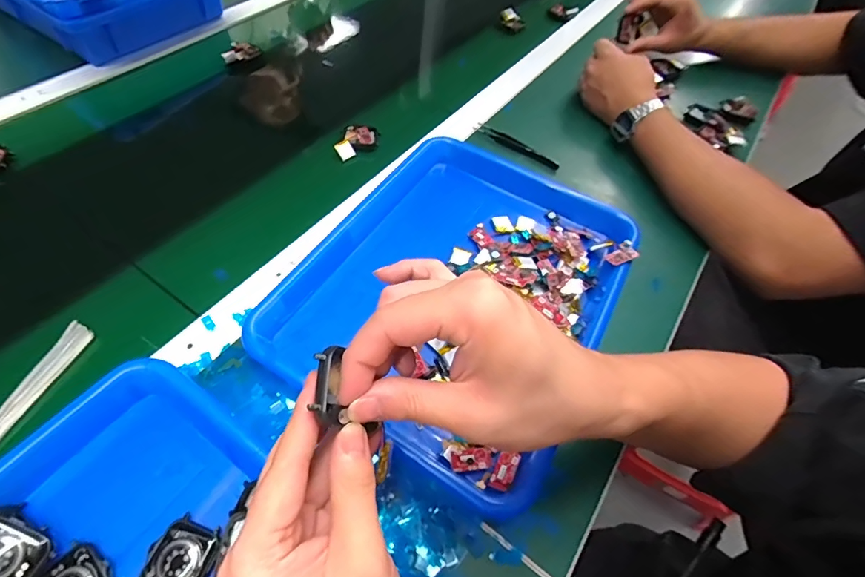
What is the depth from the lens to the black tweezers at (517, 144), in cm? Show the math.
Opposite edges: (478, 126), (559, 166)
Actual size across the view ≈ 11.3 cm
Apparent size = √((559 - 478)² + (166 - 126)²) = 90 px
Focal length ≈ 440 px
Distance from the camera = focal length × actual size / apparent size = 440 × 11.3 / 90 = 55.2 cm
